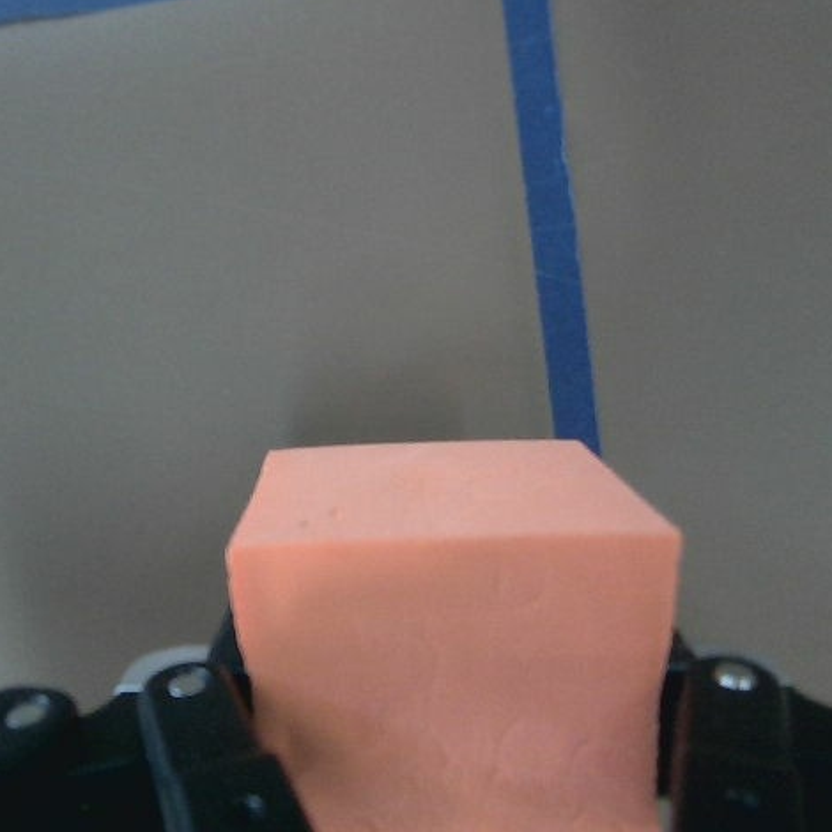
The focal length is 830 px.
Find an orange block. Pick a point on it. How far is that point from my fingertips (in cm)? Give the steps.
Where the fingertips would meet: at (435, 605), depth ≈ 15.9 cm
Orange block: at (454, 609), depth ≈ 12.0 cm
Forward = object depth - fingertip depth = 12.0 - 15.9 = -3.9 cm
Right of the fingertips ≈ 0.0 cm
Down from the fingertips ≈ -0.9 cm
Distance = √(forward² + right² + down²) = √((-3.9)² + 0.0² + (-0.9)²) = 4.0 cm
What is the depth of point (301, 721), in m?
0.10
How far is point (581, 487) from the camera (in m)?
0.14
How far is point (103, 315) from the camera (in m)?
0.19
